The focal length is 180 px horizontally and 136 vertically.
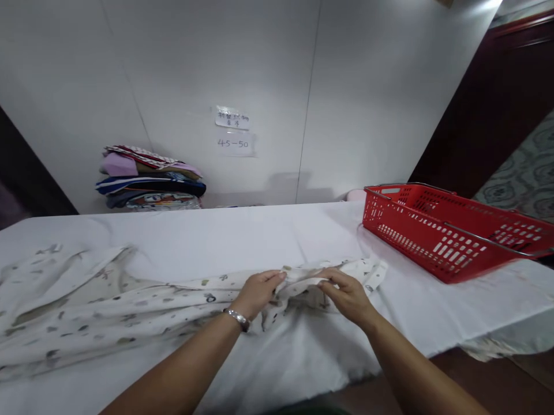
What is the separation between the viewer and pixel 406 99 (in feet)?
4.63

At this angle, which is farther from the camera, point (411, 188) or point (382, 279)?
point (411, 188)

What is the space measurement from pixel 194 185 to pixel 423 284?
112.6 centimetres

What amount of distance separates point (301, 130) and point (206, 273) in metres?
1.36

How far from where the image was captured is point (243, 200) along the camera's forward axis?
1561mm

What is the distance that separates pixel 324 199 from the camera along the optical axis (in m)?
1.92

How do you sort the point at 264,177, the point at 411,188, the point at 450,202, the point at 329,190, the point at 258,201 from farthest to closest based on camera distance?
the point at 329,190 → the point at 258,201 → the point at 264,177 → the point at 411,188 → the point at 450,202

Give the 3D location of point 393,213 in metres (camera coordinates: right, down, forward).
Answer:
(0.418, 0.027, 0.625)

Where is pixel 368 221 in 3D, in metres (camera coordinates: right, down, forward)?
(0.394, 0.082, 0.752)

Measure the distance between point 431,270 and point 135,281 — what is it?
855mm

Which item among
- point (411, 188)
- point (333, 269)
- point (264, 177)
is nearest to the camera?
point (333, 269)

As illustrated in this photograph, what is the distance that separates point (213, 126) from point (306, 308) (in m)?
1.30

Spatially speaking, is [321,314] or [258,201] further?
[258,201]

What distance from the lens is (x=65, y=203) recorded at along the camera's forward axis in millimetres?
1123

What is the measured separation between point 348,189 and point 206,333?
6.277 ft

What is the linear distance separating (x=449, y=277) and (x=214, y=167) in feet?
4.52

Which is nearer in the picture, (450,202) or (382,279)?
(382,279)

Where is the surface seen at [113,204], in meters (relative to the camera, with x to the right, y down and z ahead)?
(-0.823, -0.019, 0.941)

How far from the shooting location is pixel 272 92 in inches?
44.71

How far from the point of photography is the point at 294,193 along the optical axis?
5.532 ft

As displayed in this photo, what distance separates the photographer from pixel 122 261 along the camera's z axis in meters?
0.55

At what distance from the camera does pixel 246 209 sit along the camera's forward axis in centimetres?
90.0

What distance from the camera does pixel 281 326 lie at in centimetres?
38.5
